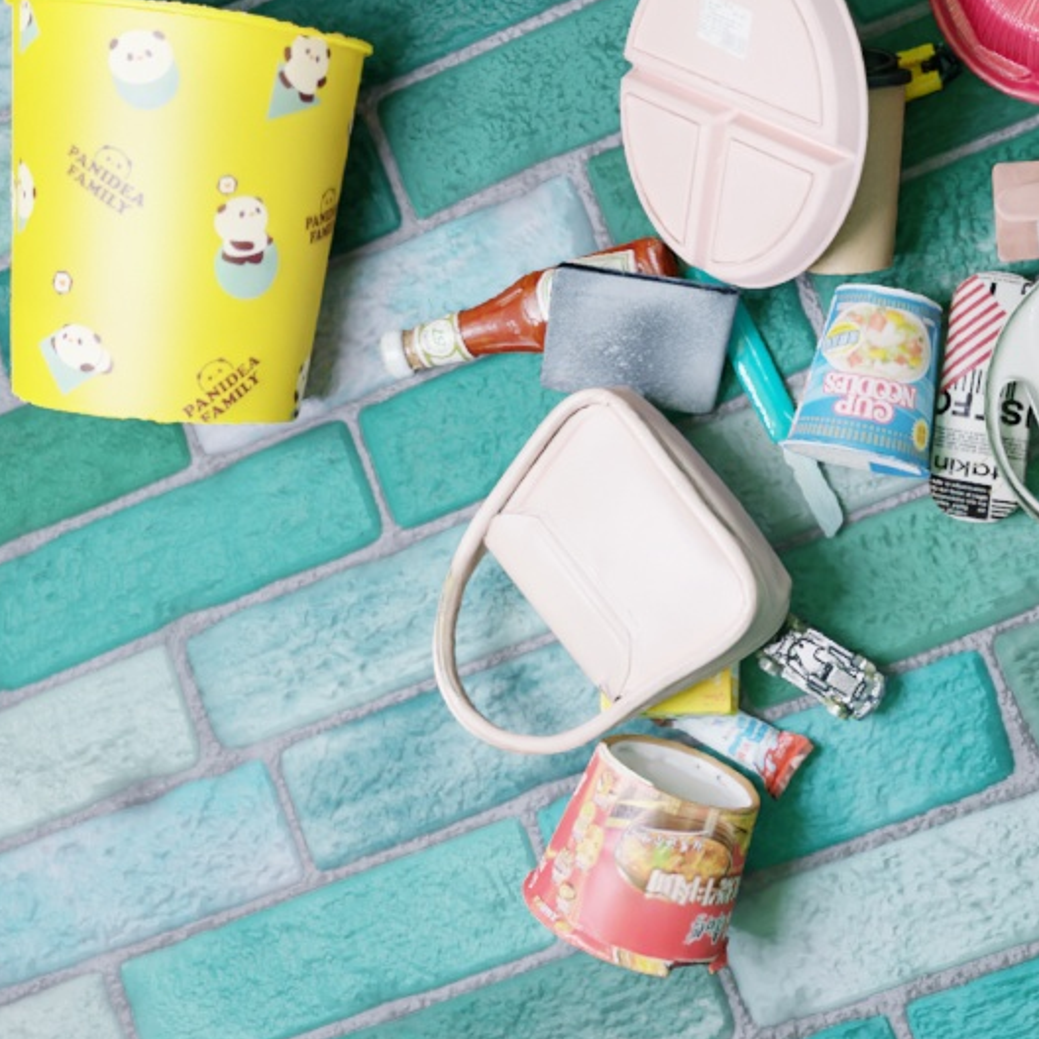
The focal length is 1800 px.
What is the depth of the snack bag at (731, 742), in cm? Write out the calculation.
Endpoints: (658, 721), (777, 797)
Physical span ≈ 9.3 cm
Apparent span = sqrt((777 - 658)^2 + (797 - 721)^2) = 141 px
Distance from the camera = focal length * physical span / apparent span = 1800 * 9.3 / 141 = 118.7 cm
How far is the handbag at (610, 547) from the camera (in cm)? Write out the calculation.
Endpoints: (443, 700), (731, 491)
Physical span ≈ 22.7 cm
Apparent span = sqrt((731 - 443)^2 + (700 - 491)^2) = 356 px
Distance from the camera = focal length * physical span / apparent span = 1800 * 22.7 / 356 = 114.8 cm
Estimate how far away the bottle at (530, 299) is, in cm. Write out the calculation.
Endpoints: (389, 374), (671, 252)
Physical span ≈ 20.6 cm
Apparent span = sqrt((671 - 389)^2 + (374 - 252)^2) = 307 px
Distance from the camera = focal length * physical span / apparent span = 1800 * 20.6 / 307 = 120.8 cm
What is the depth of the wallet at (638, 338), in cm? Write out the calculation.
Endpoints: (547, 320), (727, 352)
Physical span ≈ 11.9 cm
Apparent span = sqrt((727 - 547)^2 + (352 - 320)^2) = 183 px
Distance from the camera = focal length * physical span / apparent span = 1800 * 11.9 / 183 = 117.0 cm
